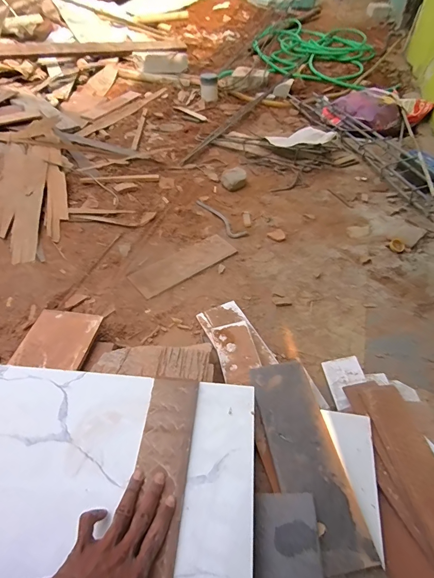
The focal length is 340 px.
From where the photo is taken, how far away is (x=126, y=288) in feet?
2.746

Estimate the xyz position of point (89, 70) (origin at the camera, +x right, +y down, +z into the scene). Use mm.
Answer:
(-738, -1263, 1958)

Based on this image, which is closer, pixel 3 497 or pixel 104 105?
pixel 3 497

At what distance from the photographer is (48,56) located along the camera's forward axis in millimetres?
1858

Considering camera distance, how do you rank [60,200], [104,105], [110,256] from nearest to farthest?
[110,256]
[60,200]
[104,105]

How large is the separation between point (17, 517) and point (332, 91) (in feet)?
7.808

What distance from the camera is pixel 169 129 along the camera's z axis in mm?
1574

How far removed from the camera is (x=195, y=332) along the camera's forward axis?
0.762 m

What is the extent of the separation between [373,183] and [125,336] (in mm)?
1041

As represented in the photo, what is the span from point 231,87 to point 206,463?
1.937 m

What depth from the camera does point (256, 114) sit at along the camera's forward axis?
175.6cm

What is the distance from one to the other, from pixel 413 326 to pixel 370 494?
1.371ft

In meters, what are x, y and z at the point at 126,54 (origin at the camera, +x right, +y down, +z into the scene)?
(-0.559, -1.449, 2.092)

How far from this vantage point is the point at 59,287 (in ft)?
2.709

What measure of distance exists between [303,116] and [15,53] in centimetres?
148.5

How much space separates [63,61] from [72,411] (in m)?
2.125

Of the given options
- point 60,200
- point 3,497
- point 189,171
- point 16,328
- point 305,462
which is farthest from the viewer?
point 189,171

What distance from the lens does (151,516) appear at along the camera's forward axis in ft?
1.345

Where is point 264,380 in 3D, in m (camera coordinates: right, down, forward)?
(0.085, 0.163, 0.604)

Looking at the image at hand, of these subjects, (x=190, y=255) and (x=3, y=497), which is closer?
(x=3, y=497)

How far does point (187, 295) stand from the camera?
83.1cm

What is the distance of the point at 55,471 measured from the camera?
45.5cm
